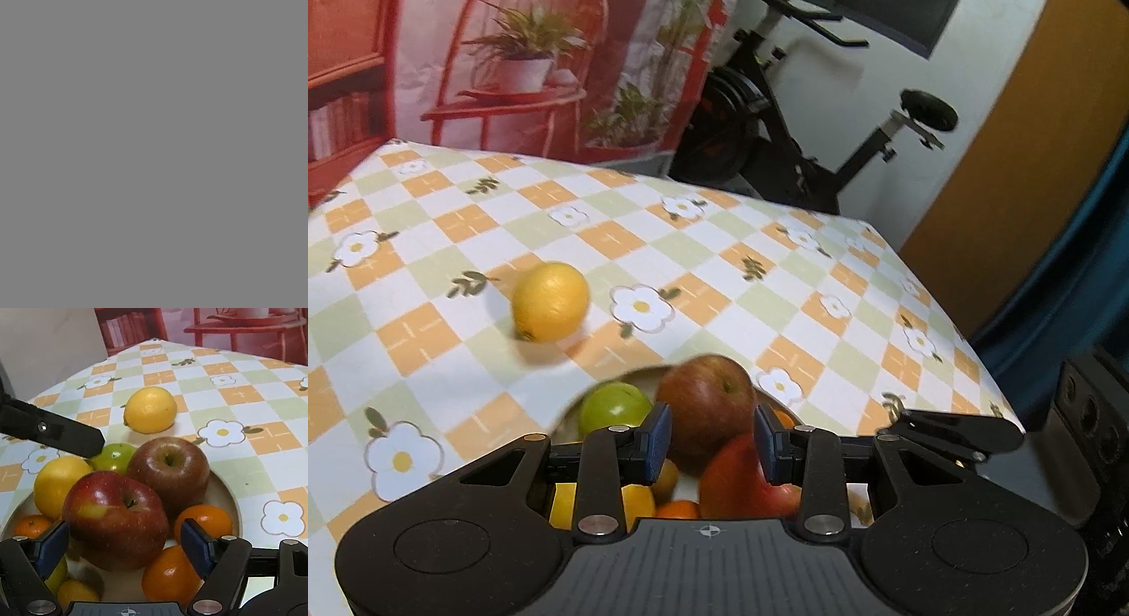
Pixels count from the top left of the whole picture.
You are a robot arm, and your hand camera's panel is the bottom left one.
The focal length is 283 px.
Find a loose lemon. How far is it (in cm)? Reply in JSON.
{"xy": [150, 409], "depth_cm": 30.8}
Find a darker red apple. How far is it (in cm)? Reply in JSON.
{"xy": [170, 469], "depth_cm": 19.6}
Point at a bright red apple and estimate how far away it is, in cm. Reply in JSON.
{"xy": [115, 518], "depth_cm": 12.4}
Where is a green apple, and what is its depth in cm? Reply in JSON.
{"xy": [115, 456], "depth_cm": 24.5}
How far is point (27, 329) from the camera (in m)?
1.141
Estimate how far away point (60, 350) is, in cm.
119.8
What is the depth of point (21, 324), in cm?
112.8
